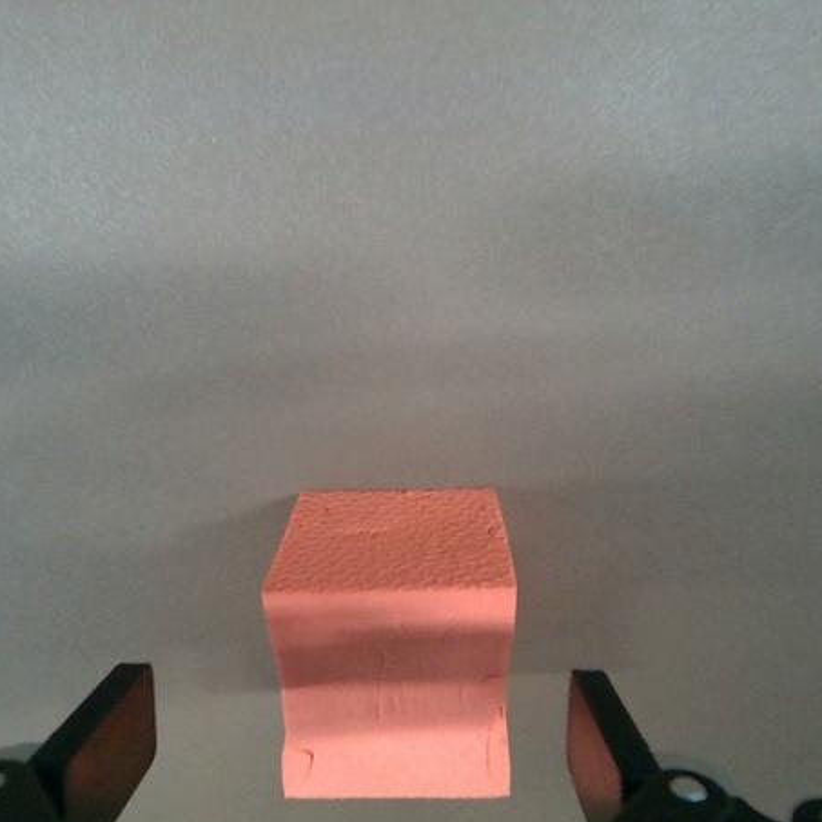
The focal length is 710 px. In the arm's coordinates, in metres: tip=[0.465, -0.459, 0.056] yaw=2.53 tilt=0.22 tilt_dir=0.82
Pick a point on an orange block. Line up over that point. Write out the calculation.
Orange block: at (391, 590)
Where the gripper would land: (363, 702)
Offset right in the image ≈ 0.007 m
Offset up in the image ≈ 0.030 m
Image right, in the arm's axes = (cos(yaw), sin(yaw)) = (cos(2.53), sin(2.53)) = (-0.819, 0.574)
Image up, in the arm's axes = (-sin(yaw), cos(yaw)) = (-0.574, -0.819)
Move = offset right × image right + offset up × image up = 0.007 × (-0.819, 0.574) + 0.030 × (-0.574, -0.819) = (-0.023, -0.021) m
Target = tip + move = (0.465, -0.459) + (-0.023, -0.021) = (0.442, -0.480) m
Distance to move = √((-0.023)² + (-0.021)²) = 0.031 m
Lined up to begin with (within 0.02 m)? 0.031 ≥ 0.02, so no
